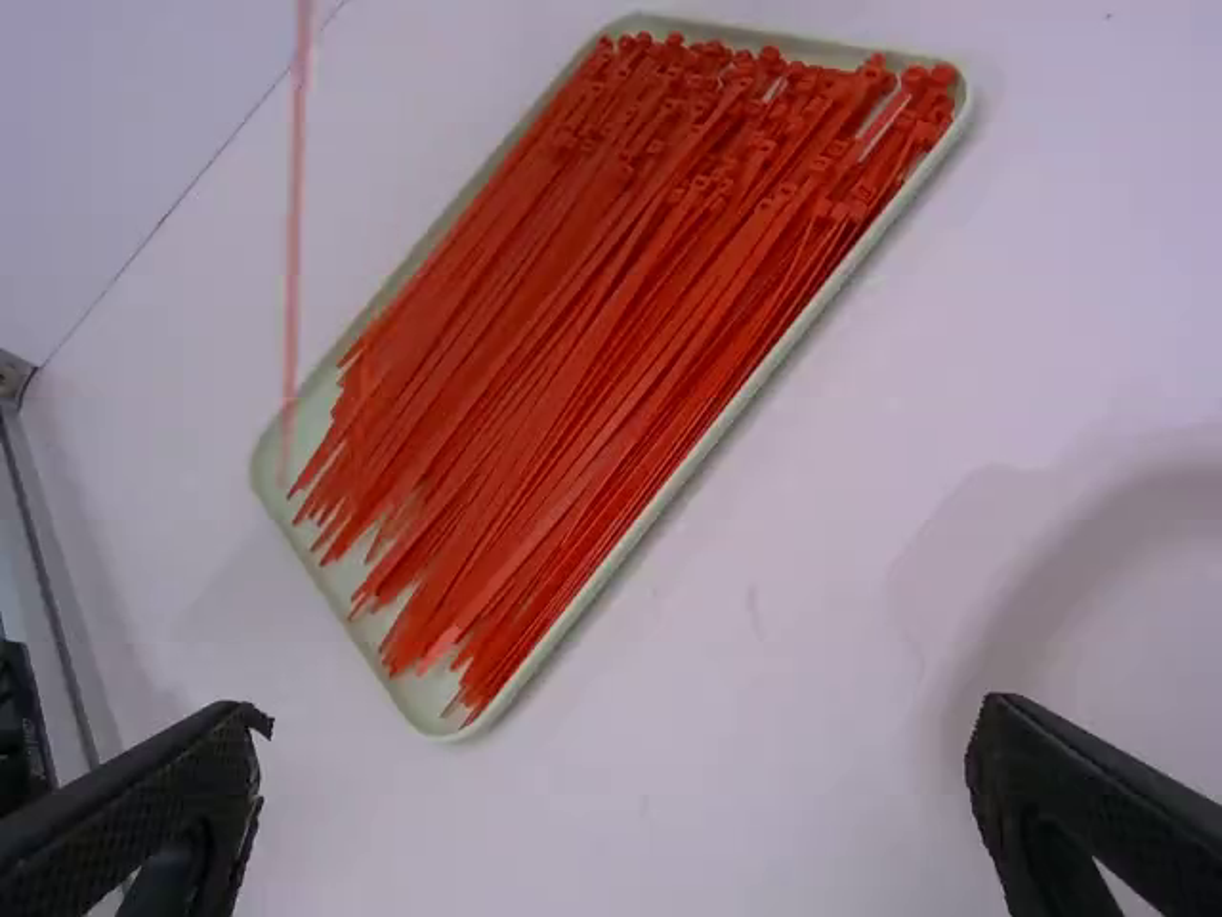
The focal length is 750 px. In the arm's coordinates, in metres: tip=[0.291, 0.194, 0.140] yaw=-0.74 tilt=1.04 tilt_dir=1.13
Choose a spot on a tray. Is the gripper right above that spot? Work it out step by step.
Tray: pixel (422, 696)
Spot straight below the gripper: (884, 827)
Offset right in the image ≈ -0.186 m
Offset up in the image ≈ 0.059 m
Image right, in the arm's axes = (cos(yaw), sin(yaw)) = (cos(-0.74), sin(-0.74)) = (0.738, -0.674)
Image up, in the arm's axes = (-sin(yaw), cos(yaw)) = (0.674, 0.738)
Move = offset right × image right + offset up × image up = -0.186 × (0.738, -0.674) + 0.059 × (0.674, 0.738) = (-0.098, 0.169) m
Target = tip + move = (0.291, 0.194) + (-0.098, 0.169) = (0.193, 0.363) m
Length of the move = √((-0.098)² + 0.169²) = 0.195 m
Lined up (within 0.02 m)? 0.195 ≥ 0.02, so no
